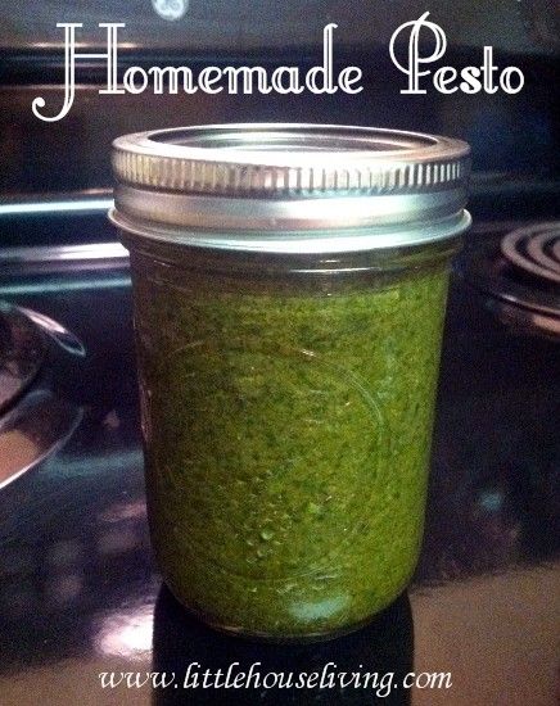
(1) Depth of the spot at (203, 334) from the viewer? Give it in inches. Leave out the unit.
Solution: 10.7
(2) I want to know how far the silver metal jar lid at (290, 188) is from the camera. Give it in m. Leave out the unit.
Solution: 0.256
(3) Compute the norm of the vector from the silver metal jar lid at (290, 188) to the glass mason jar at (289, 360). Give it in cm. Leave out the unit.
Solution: 3.5
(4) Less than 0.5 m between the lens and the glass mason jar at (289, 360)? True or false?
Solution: true
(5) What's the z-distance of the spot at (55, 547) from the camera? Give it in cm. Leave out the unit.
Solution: 31.1
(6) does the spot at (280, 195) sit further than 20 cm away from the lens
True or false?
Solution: true
